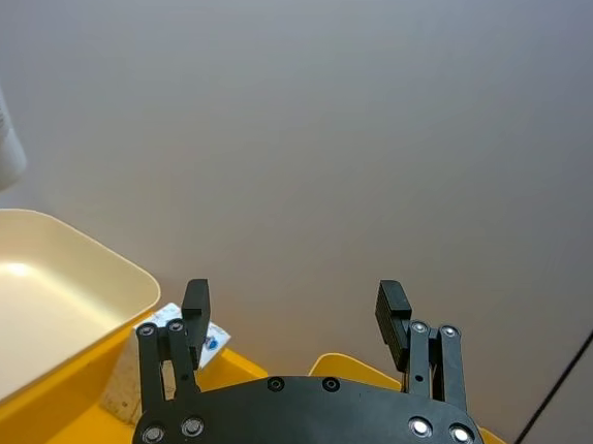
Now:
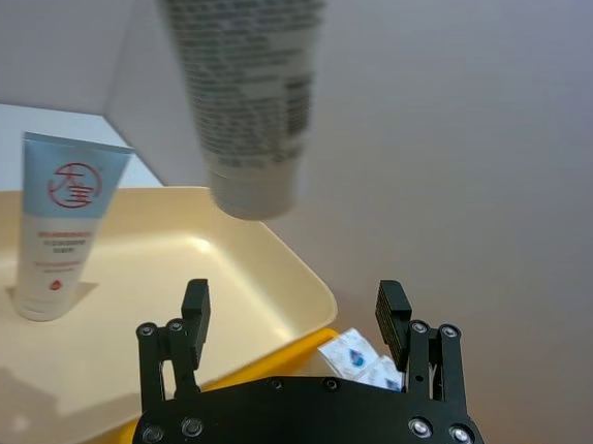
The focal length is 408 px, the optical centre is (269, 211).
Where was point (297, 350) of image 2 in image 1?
[121, 337]
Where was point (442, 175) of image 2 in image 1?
[220, 152]
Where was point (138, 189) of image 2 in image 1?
out of view
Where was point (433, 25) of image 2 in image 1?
[184, 25]
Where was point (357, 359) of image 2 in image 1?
hidden
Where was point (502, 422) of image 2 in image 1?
[308, 343]
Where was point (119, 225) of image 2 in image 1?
out of view
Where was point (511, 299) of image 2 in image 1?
[291, 242]
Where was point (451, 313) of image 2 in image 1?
[254, 267]
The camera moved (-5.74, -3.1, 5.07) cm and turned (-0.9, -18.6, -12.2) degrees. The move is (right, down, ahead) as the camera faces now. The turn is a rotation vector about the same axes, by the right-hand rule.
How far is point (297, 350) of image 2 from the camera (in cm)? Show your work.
In image 1: (121, 337)
Lens distortion: small
Without the rotation = (121, 337) rotated by (0.9, 18.6, 12.2) degrees = (238, 304)
Shift in x = 238 − 297 = -59 px
Pixels from centre = 238 − 269 = -31 px
Depth = (focal length × move right − pixels from centre × move ahead) ÷ shift = (408 × (-5.74) − (-31) × 5.07) ÷ (-59) = (-2341.92 − (-157.17)) ÷ (-59) = -2184.75 ÷ (-59) = 37.0 cm
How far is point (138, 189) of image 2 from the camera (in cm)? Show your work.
In image 1: out of view, so can't triangulate
Depth ≈ 47.4 cm
